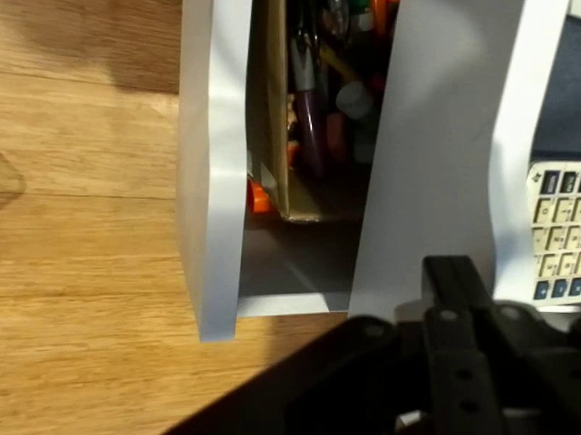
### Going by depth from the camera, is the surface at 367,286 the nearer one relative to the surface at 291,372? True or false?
false

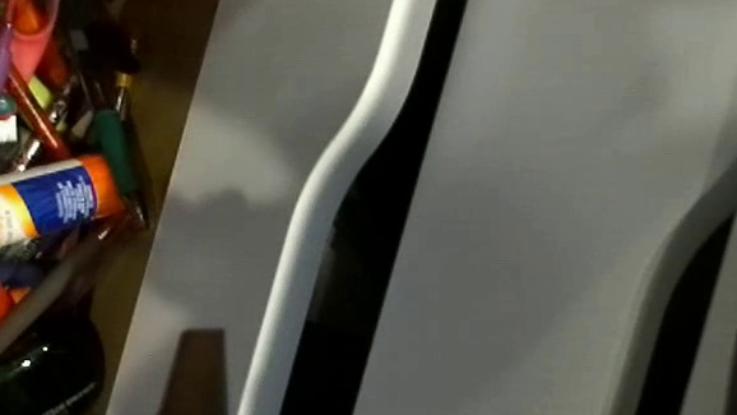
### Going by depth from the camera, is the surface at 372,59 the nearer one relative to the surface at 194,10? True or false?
true

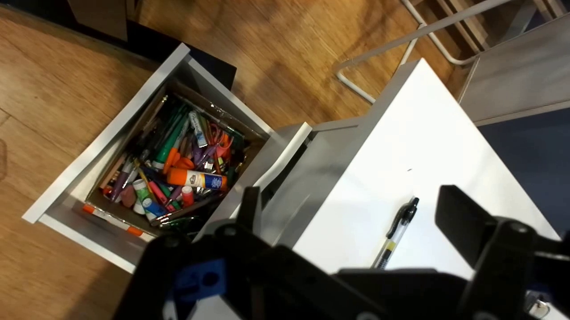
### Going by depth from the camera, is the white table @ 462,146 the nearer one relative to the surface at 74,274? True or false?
true

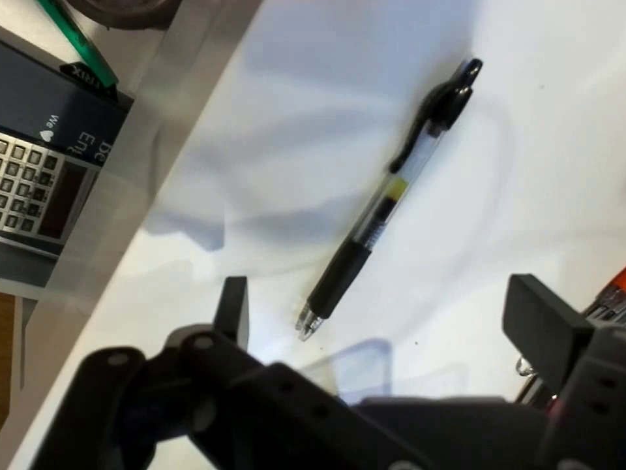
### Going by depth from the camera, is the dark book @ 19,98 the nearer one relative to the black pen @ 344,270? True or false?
false

